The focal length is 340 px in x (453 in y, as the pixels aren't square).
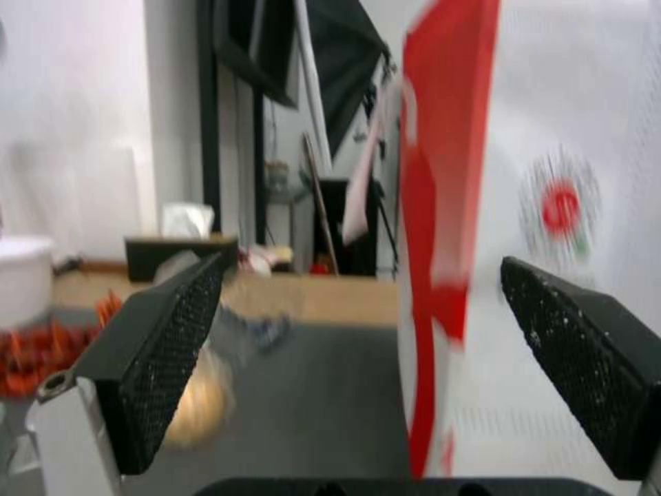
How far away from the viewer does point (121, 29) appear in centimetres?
76.5

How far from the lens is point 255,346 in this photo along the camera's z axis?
1.680 ft

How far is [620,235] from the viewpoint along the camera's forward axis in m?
0.161

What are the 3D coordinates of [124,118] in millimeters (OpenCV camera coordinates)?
(-498, -235, 803)

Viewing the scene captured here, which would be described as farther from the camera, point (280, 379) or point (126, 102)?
point (126, 102)

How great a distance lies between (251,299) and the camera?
674 mm

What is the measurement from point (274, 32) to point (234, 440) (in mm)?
1094

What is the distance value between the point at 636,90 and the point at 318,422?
0.338 m

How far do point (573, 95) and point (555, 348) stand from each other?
10.7cm

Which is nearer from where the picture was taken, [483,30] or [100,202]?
[483,30]

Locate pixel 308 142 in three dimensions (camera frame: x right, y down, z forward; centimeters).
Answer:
(-19.7, -68.2, 288.5)

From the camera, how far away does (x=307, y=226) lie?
266.7 centimetres

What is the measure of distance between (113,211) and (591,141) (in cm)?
93.0

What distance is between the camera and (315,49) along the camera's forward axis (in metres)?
1.225

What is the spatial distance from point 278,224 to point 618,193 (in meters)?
1.884

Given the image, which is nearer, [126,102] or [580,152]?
[580,152]

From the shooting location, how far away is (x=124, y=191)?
0.799m

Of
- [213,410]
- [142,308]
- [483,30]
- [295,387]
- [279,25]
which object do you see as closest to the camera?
[142,308]

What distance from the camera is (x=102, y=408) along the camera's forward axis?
6.9cm

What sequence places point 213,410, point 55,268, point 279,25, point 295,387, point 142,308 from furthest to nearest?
point 279,25 > point 55,268 > point 295,387 > point 213,410 > point 142,308

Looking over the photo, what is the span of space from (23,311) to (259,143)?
1.005 m

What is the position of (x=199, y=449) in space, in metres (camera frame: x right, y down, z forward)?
(-0.134, 0.153, 0.340)

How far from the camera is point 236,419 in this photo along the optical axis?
38.0 centimetres
